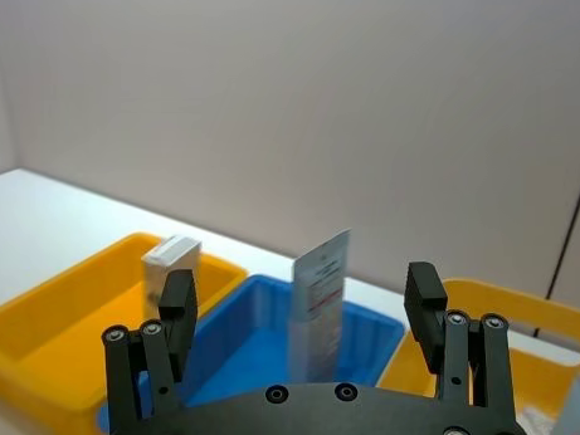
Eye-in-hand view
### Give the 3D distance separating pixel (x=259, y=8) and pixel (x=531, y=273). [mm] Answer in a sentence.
The distance separating pixel (x=259, y=8) and pixel (x=531, y=273) is roughly 429 millimeters.

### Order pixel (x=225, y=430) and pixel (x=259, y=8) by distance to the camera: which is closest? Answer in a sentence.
Of pixel (x=259, y=8) and pixel (x=225, y=430), the one nearer the lens is pixel (x=225, y=430).

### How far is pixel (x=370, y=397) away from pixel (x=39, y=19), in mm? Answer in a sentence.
The direct distance between pixel (x=370, y=397) and pixel (x=39, y=19) works out to 853 millimeters.

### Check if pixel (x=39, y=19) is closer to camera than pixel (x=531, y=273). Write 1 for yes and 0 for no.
0

